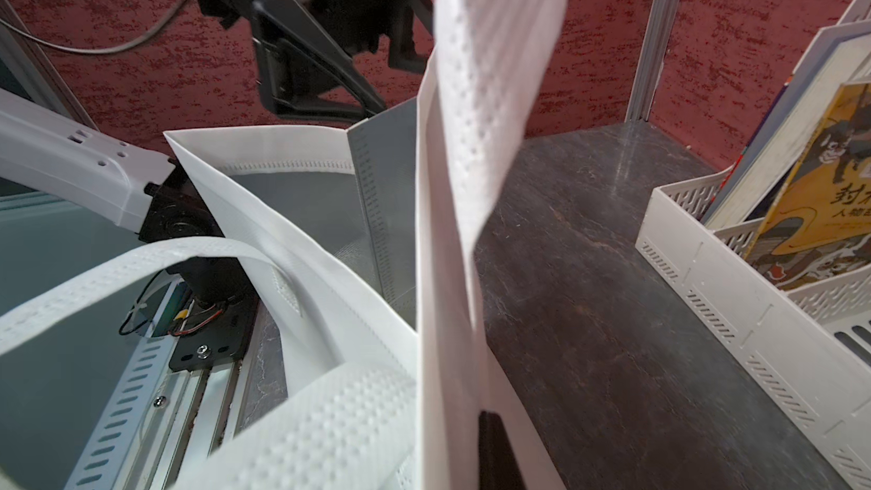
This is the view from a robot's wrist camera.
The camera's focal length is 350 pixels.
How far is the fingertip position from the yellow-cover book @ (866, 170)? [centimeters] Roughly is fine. ~38 centimeters
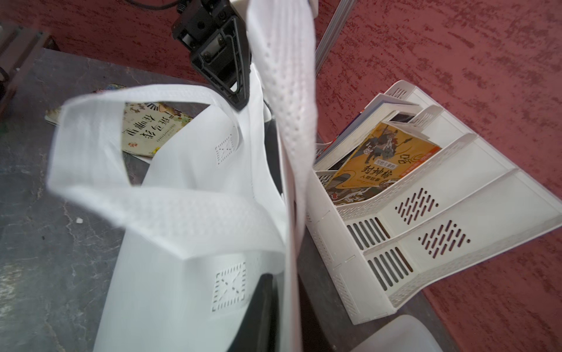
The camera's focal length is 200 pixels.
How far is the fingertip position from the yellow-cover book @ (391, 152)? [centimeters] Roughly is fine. ~34 centimeters
